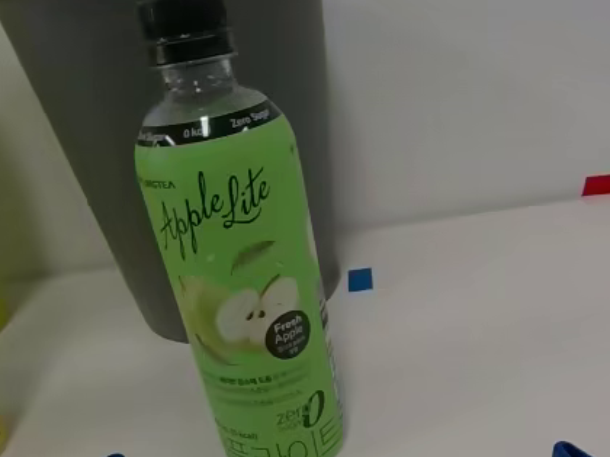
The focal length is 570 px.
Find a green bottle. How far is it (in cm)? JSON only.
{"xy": [222, 187], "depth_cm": 20.1}
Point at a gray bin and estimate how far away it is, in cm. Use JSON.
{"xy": [84, 52], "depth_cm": 29.2}
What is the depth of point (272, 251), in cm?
21.8
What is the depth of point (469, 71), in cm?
48.2
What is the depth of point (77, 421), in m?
0.338
